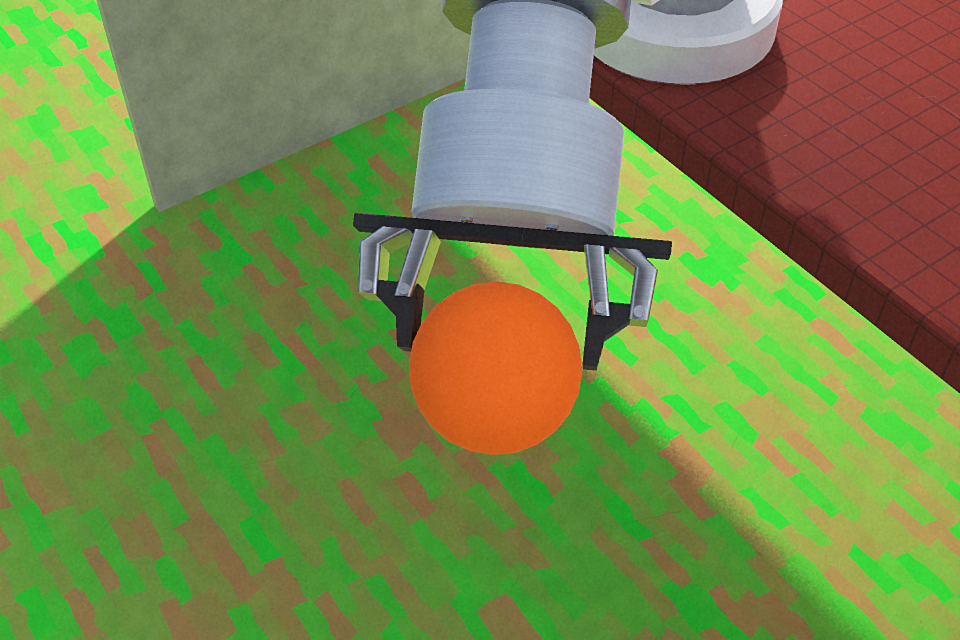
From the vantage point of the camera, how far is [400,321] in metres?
0.475

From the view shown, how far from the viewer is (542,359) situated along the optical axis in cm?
44.5

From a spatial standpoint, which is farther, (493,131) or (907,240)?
(907,240)

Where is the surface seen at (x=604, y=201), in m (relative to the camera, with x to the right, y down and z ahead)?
(0.049, -0.046, 0.463)

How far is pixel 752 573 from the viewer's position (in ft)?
5.098

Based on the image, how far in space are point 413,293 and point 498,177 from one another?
0.204ft

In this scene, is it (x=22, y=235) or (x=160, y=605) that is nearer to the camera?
(x=160, y=605)

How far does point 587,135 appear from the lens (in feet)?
1.493

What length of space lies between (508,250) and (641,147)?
1.168ft

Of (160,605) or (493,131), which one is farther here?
(160,605)

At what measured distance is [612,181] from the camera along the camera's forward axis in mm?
468

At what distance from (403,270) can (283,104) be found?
1.626 m

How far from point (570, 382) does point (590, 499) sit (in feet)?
3.945

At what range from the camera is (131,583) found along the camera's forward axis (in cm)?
154.6

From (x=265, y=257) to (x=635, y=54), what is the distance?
1291 millimetres

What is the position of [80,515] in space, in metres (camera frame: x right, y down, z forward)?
(-0.545, 0.266, 1.615)

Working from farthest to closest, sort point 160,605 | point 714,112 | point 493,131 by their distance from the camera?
point 160,605 → point 714,112 → point 493,131

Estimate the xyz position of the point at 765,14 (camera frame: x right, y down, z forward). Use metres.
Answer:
(0.177, -0.190, 0.736)

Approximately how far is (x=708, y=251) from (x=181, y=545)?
952 millimetres

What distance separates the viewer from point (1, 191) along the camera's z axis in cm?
205.2

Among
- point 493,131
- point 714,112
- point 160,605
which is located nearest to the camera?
point 493,131

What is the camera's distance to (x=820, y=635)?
1.495 meters

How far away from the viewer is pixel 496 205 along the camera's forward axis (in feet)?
1.462
